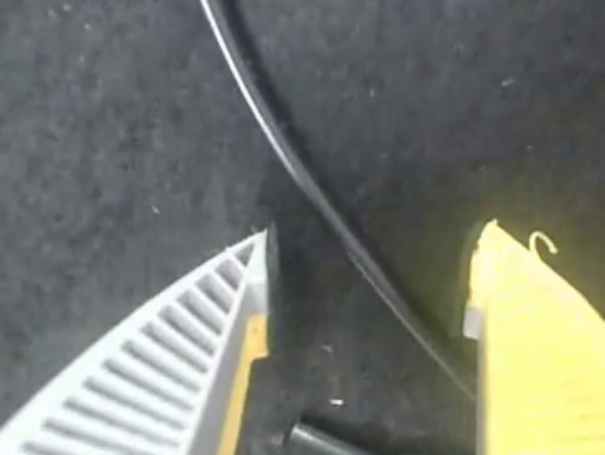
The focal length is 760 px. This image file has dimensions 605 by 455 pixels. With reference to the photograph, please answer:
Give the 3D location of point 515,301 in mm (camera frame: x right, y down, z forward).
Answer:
(29, 10, 105)

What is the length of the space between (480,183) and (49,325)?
0.234 ft

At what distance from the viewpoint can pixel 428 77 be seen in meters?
0.114

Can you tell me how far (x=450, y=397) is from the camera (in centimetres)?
13.1

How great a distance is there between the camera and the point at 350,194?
0.119 meters

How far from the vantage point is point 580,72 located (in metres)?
0.114

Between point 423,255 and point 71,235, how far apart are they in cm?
5.5

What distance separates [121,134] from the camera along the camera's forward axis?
0.375ft

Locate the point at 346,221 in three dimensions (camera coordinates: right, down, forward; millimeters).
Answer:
(7, -1, 120)

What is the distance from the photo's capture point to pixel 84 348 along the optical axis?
0.412ft

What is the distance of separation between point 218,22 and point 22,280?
50 millimetres

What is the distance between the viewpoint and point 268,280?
115 millimetres

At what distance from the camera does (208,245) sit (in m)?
0.121

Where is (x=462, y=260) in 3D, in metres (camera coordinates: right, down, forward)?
(0.026, 0.005, 0.123)

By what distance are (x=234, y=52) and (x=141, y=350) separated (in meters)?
0.043

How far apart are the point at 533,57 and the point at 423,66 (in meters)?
0.017

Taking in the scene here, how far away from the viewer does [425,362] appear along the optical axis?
12.9cm

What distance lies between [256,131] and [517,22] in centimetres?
4.3
